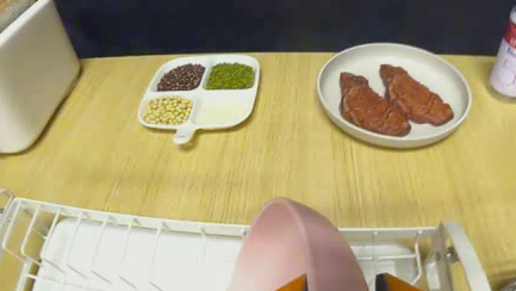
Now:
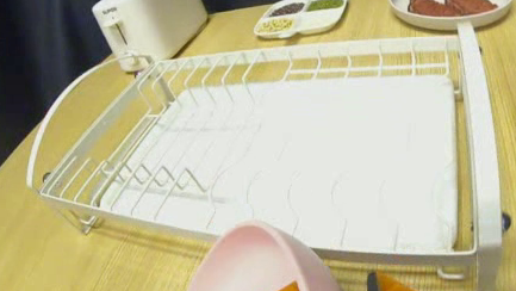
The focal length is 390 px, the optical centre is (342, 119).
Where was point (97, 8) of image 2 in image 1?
out of view
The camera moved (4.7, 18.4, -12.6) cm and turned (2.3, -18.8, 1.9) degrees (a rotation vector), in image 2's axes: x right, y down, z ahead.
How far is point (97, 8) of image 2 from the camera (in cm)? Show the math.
In image 1: out of view, so can't triangulate
Depth ≈ 53.3 cm
